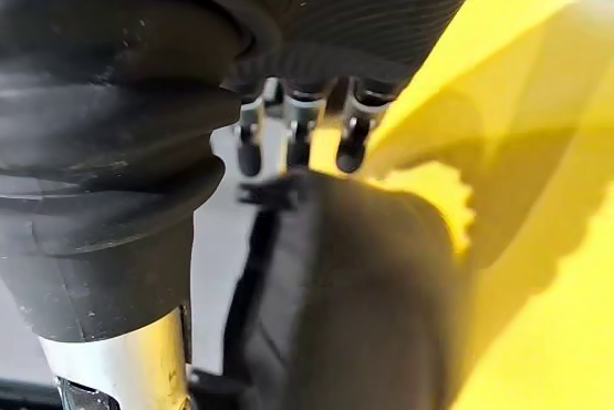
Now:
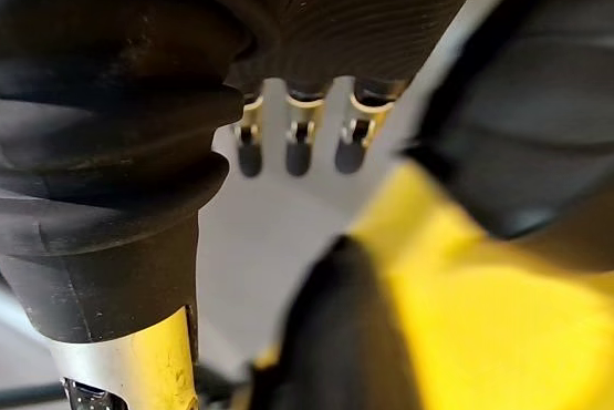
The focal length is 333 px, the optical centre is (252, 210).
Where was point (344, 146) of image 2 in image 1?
on the gripper
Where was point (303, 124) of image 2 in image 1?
on the gripper
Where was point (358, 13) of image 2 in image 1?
on the gripper
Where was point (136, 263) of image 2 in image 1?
on the gripper
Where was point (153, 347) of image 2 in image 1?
on the gripper
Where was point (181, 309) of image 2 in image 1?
on the gripper
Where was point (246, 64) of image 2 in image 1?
on the gripper
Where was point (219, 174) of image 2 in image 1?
on the gripper
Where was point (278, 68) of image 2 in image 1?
on the gripper
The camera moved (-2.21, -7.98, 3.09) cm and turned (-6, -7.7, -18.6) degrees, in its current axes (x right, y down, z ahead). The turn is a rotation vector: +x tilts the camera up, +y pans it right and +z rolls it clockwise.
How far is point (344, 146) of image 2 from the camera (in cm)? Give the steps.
In image 1: it moves with the camera, so can't triangulate
Estimated depth ≈ 16.1 cm
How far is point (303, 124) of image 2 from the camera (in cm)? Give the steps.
In image 1: it moves with the camera, so can't triangulate
Estimated depth ≈ 16.6 cm
